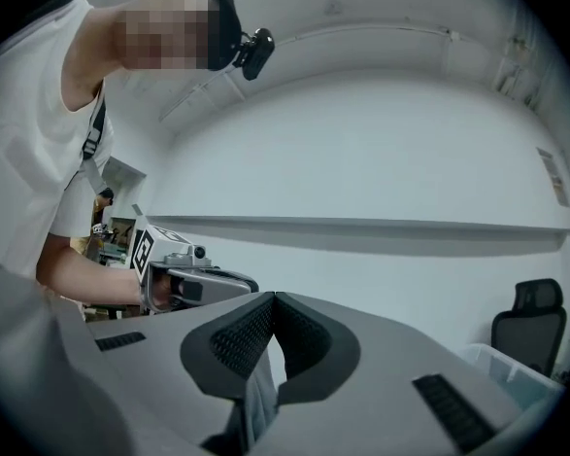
The camera sees the spot at (244, 174) at a depth of 1063 millimetres.
From the viewpoint of this photo, the spot at (330, 185) is 791 millimetres away.
Of the two, the spot at (206, 111) and the spot at (259, 189), the one nearest the camera is the spot at (259, 189).
The distance from the camera to the spot at (329, 186) comes out to 792 millimetres.
Comparing how far the spot at (274, 154) and the spot at (193, 282) are from the camera, the nearer is the spot at (193, 282).
Straight-line distance, the spot at (244, 174) to the spot at (274, 154): 279 millimetres.
distance from the spot at (259, 189) to the spot at (329, 186) is roughly 461 millimetres
